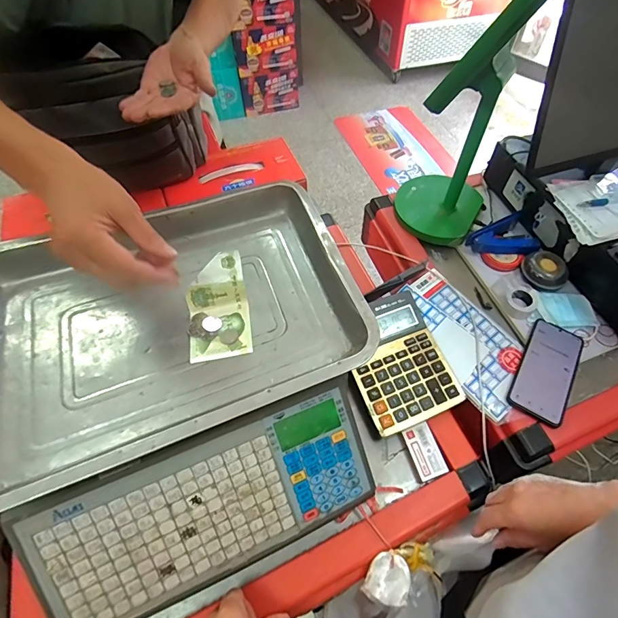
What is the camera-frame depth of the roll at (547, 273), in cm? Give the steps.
Opposite edges: (520, 270), (568, 270)
Real size parallel to the image plane ≈ 8.2 cm
Size in pixels = 568 − 520 = 48 px
Focal length ≈ 400 px
Distance = focal length × real size / size in pixels = 400 × 8.2 / 48 = 68.3 cm
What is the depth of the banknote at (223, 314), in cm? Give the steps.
Opposite edges: (218, 253), (229, 357)
Real size parallel to the image plane ≈ 11.0 cm
Size in pixels = √((229 − 218)² + (357 − 253)²) = 105 px
Distance = focal length × real size / size in pixels = 400 × 11.0 / 105 = 41.9 cm
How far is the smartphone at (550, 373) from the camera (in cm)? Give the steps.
Opposite edges: (564, 329), (531, 416)
Real size parallel to the image plane ≈ 13.9 cm
Size in pixels = √((564 − 531)² + (416 − 329)²) = 93 px
Distance = focal length × real size / size in pixels = 400 × 13.9 / 93 = 59.8 cm
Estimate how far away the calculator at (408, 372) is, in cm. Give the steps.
Opposite edges: (371, 303), (429, 419)
Real size parallel to the image plane ≈ 18.9 cm
Size in pixels = √((429 − 371)² + (419 − 303)²) = 130 px
Distance = focal length × real size / size in pixels = 400 × 18.9 / 130 = 58.2 cm
